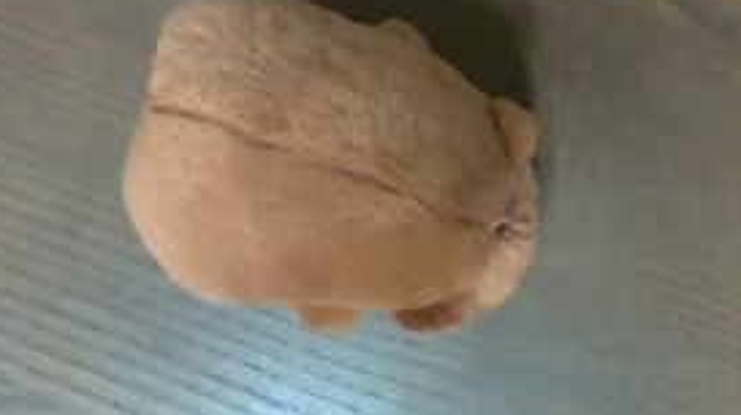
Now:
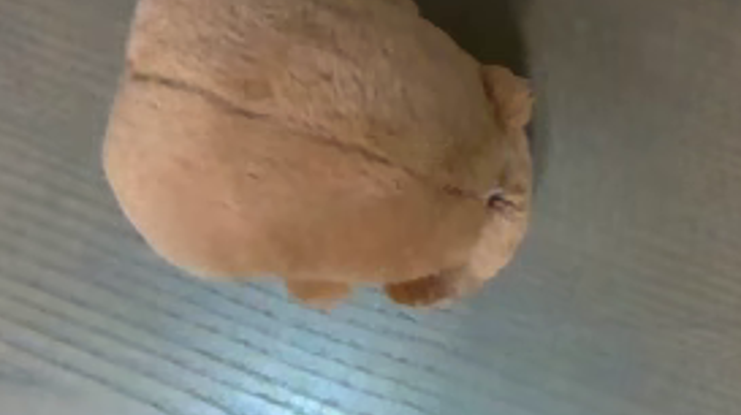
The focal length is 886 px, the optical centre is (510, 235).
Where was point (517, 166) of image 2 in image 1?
[522, 197]
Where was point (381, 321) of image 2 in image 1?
[389, 347]
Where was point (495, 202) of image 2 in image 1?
[502, 231]
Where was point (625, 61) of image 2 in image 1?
[628, 94]
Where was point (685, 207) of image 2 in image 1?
[686, 236]
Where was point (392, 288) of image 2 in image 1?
[401, 315]
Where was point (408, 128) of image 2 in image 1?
[419, 160]
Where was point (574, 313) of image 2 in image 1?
[578, 339]
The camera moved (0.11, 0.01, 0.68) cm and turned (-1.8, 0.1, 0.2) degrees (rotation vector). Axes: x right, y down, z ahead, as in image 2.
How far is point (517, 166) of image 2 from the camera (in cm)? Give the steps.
Same point in image 1: (522, 197)
Lens distortion: small
Corrected for the turn = (522, 197) rotated by (1.8, -0.1, -0.2) degrees = (520, 169)
Shift in x = 520 - 517 = 3 px, too small to triangulate
Depth: about 22.7 cm
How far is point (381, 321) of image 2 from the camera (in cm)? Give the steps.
Same point in image 1: (389, 347)
Lens distortion: small
Corrected for the turn = (389, 347) rotated by (1.8, -0.1, -0.2) degrees = (388, 319)
Shift in x = 388 - 381 = 7 px, too small to triangulate
Depth: about 28.1 cm
